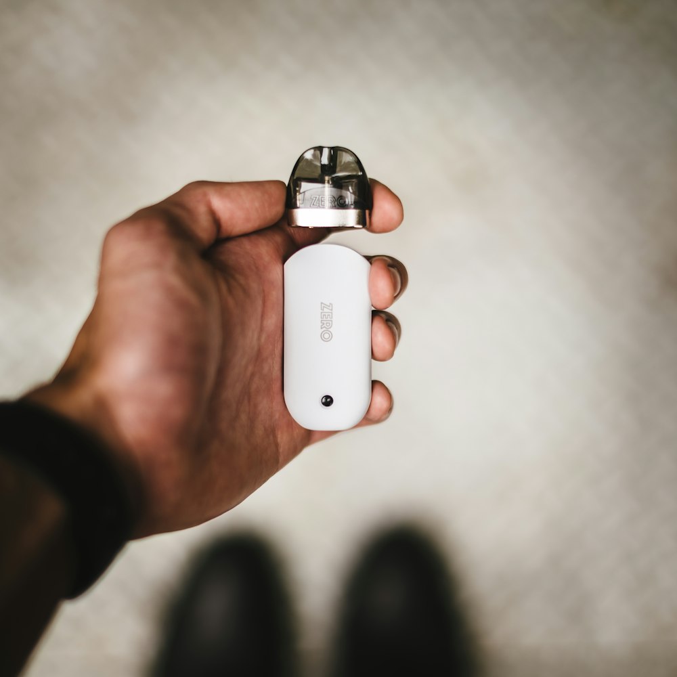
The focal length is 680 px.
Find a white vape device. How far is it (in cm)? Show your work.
Location: (328, 296)
Edge pixels: (328, 148), (328, 428)
Size in the image = 428 − 148 = 280 px
Physical size ≈ 9.9 cm
Distance = focal length × physical size / size in the image = 680 × 9.9 / 280 = 24.0 cm
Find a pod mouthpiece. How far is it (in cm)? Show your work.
Location: (328, 190)
Edge pixels: (294, 168), (369, 216)
Size in the image = √((369 − 294)² + (216 − 168)²) = 89 px
Physical size ≈ 3.1 cm
Distance = focal length × physical size / size in the image = 680 × 3.1 / 89 = 23.7 cm
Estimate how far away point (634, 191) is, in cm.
30.8
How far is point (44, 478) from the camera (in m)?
0.174
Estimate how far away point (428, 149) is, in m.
0.302
